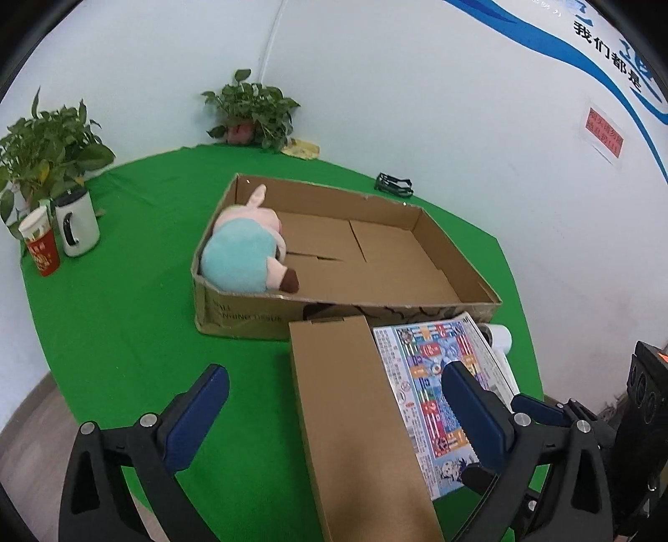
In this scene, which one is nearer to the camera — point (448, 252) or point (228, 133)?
point (448, 252)

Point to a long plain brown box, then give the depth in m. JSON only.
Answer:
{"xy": [355, 413], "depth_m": 0.212}

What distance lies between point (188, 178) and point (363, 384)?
0.81m

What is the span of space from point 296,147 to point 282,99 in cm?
29.9

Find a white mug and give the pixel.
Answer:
(77, 221)

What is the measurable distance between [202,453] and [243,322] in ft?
0.55

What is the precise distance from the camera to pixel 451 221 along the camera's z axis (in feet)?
3.29

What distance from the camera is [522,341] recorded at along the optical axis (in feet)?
1.58

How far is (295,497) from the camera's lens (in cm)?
19.0

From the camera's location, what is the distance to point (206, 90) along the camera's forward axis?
880mm

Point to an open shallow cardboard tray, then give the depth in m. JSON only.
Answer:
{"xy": [451, 249], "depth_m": 0.540}

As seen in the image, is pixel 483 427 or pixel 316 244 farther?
pixel 316 244

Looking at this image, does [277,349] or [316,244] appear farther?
[316,244]

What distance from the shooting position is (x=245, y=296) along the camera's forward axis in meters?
0.28

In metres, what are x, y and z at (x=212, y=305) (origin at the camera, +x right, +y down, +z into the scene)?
(-0.145, 0.025, 0.285)

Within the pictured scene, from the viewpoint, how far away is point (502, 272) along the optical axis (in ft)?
2.46

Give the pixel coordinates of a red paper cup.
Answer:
(42, 246)

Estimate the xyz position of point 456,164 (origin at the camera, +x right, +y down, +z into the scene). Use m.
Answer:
(0.573, -0.554, 0.991)

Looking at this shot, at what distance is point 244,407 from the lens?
0.829 ft

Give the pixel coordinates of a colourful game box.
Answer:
[439,388]

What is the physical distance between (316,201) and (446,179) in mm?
776

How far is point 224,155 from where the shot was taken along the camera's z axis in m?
0.97

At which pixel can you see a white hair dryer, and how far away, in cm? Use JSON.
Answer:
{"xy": [499, 338], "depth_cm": 32.7}
